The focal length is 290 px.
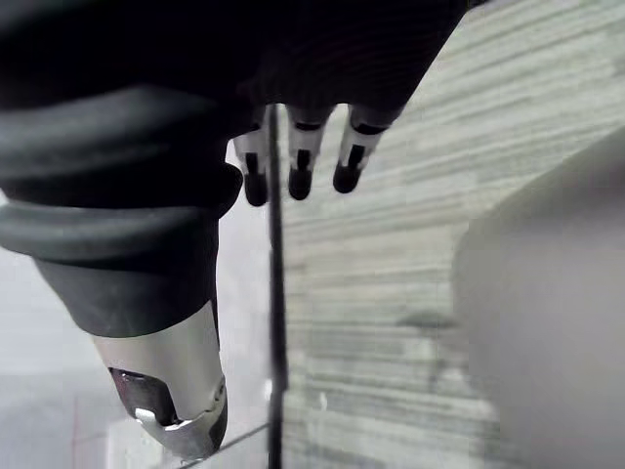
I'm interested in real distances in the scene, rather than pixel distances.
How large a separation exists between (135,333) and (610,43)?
746mm

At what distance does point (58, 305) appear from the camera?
14.28 inches

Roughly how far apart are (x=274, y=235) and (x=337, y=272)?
0.192 metres

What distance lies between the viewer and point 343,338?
638mm

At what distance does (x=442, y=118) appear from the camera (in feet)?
1.927

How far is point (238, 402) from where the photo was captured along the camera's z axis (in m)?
0.595

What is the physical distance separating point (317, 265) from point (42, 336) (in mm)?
498

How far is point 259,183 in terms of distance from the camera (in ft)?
0.442

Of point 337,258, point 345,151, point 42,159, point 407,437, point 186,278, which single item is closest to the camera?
point 42,159

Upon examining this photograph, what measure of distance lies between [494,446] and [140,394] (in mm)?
592

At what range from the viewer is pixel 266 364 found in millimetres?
674

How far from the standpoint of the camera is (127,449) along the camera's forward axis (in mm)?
409

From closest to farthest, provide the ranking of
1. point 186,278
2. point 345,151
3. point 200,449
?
point 186,278
point 200,449
point 345,151

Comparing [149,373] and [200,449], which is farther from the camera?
[200,449]

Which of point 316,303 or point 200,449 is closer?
point 200,449

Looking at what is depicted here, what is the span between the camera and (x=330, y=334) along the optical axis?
65.7 centimetres

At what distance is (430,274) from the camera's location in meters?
0.557

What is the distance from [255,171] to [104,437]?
46.0cm

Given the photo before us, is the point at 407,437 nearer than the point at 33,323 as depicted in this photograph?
No

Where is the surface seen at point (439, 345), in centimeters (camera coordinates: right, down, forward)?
(24.3, 18.3, 53.1)

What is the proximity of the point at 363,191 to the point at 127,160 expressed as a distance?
2.110 feet

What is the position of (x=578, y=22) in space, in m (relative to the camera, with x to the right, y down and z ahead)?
(0.467, -0.378, 0.486)

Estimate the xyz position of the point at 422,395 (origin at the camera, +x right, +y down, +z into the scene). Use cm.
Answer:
(21.3, 27.5, 53.5)
